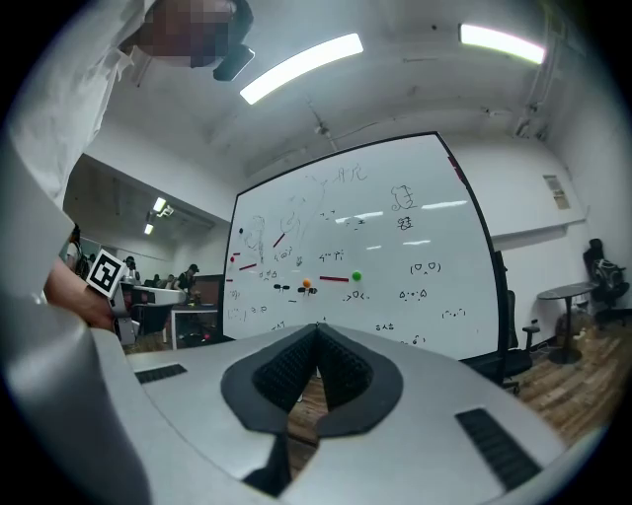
* **pixel (278, 243) distance to camera:** 65.4cm
* **depth reading for the whiteboard at (365, 257):** 47.8cm
* **pixel (202, 250) z distance from camera:** 311.8cm
